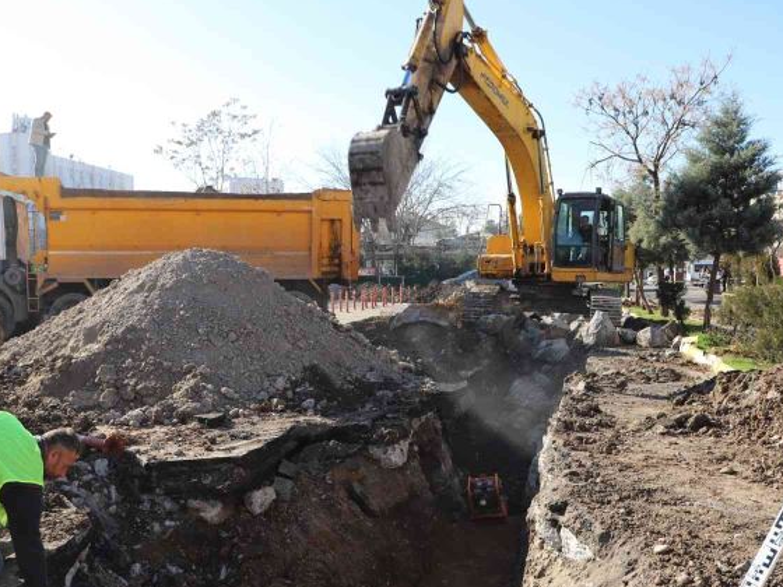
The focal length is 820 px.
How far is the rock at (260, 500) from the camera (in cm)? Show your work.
Endpoints: (245, 506), (277, 493)
Actual span ≈ 23.5 cm
Span in the image = √((277 - 245)² + (506 - 493)²) = 35 px
Depth = focal length · actual span / span in the image = 820 · 23.5 / 35 = 550.6 cm
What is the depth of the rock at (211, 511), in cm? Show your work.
Endpoints: (188, 509), (230, 511)
Actual span ≈ 28.0 cm
Span in the image = √((230 - 188)² + (511 - 509)²) = 42 px
Depth = focal length · actual span / span in the image = 820 · 28.0 / 42 = 546.7 cm
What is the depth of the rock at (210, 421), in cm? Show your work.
Endpoints: (195, 420), (230, 419)
Actual span ≈ 29.1 cm
Span in the image = √((230 - 195)² + (420 - 419)²) = 35 px
Depth = focal length · actual span / span in the image = 820 · 29.1 / 35 = 681.8 cm
